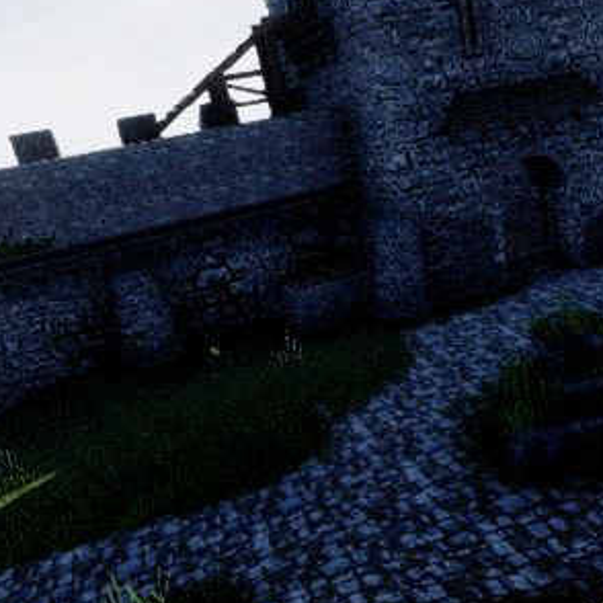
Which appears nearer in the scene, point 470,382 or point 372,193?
point 470,382

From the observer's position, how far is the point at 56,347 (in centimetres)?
2246

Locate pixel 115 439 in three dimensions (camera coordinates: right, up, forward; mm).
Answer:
(-4469, -3492, 16651)

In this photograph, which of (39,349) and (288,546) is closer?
(288,546)

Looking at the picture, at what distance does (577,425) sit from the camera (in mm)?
9940

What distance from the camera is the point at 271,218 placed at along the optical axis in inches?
931

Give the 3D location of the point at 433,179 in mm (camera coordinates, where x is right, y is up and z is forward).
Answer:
(4354, 3835, 21135)

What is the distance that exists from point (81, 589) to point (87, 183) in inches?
548

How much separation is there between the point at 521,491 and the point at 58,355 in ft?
56.5

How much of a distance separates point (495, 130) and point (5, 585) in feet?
60.3

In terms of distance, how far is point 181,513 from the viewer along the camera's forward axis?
39.2 ft

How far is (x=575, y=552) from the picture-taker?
25.8 ft

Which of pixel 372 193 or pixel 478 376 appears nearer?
pixel 478 376

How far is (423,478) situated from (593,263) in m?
15.5

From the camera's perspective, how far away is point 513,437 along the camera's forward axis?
10.4 metres

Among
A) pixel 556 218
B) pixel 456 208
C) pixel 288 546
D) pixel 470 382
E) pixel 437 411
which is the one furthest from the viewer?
pixel 556 218

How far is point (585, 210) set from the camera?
2292cm

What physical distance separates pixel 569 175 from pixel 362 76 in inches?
311

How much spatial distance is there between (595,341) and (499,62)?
42.3 ft

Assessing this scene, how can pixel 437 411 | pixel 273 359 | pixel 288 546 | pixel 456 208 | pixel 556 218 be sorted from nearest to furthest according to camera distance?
pixel 288 546
pixel 437 411
pixel 273 359
pixel 456 208
pixel 556 218

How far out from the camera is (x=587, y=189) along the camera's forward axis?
2279cm

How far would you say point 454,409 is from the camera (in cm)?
1347

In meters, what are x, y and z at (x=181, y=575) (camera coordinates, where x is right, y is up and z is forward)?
(-1.81, -4.26, 10.08)
